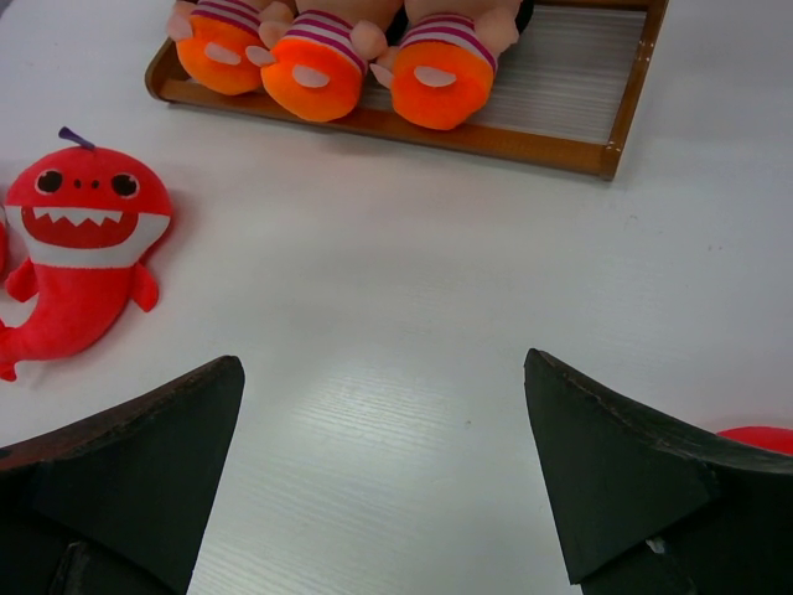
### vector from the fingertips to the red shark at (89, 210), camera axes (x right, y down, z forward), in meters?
-0.255, -0.096, 0.259

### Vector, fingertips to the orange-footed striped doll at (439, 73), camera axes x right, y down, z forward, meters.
0.033, -0.179, 0.194

